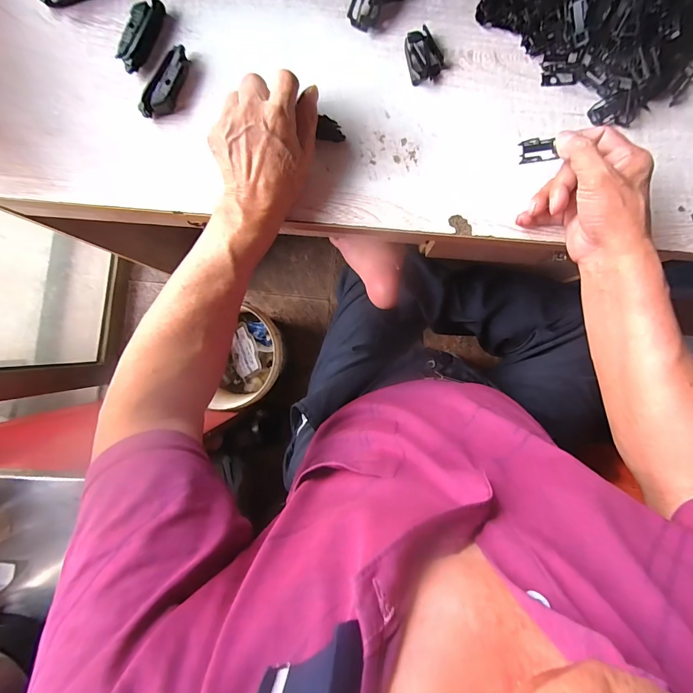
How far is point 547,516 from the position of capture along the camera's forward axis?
0.235m

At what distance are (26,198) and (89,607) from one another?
395 mm

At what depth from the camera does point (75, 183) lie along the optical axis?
380 mm

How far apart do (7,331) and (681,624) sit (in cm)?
150.0

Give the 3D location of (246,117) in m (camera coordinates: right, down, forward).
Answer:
(-0.086, -0.201, 0.316)

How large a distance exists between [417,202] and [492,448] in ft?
0.835

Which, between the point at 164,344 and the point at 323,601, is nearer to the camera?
the point at 323,601

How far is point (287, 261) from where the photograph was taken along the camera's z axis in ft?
3.781

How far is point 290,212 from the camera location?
1.249 feet

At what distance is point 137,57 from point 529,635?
56.2cm

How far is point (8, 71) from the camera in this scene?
1.249 feet

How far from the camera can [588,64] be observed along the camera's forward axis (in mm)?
369

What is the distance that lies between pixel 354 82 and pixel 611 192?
27.5 cm

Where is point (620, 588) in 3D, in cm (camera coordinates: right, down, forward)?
(13.8, 12.1, 18.8)

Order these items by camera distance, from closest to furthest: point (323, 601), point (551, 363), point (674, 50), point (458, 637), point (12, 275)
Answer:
point (458, 637), point (323, 601), point (674, 50), point (551, 363), point (12, 275)

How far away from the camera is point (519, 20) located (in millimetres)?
363

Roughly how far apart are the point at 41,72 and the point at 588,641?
2.028ft

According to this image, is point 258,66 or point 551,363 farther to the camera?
point 551,363

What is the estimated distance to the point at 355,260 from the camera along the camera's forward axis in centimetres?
59.1

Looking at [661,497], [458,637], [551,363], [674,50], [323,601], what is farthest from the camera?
[551,363]

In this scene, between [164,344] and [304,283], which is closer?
[164,344]

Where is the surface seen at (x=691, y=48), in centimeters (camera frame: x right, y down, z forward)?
(36.1, -31.2, 35.5)

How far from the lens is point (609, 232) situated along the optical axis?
298 millimetres
